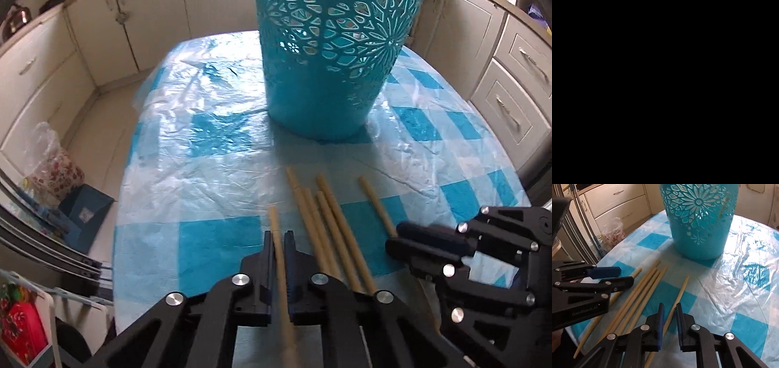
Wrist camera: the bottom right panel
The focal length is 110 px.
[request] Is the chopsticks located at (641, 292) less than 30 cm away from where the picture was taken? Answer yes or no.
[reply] yes
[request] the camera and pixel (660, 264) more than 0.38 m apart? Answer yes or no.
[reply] no
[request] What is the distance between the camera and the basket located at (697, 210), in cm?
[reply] Depth: 10.7 cm.
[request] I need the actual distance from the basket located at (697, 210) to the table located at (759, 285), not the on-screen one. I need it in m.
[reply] That's roughly 0.140 m.
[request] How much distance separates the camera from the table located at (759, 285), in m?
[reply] About 0.120 m from the camera.
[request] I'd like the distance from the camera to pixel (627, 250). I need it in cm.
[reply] About 22.2 cm from the camera.
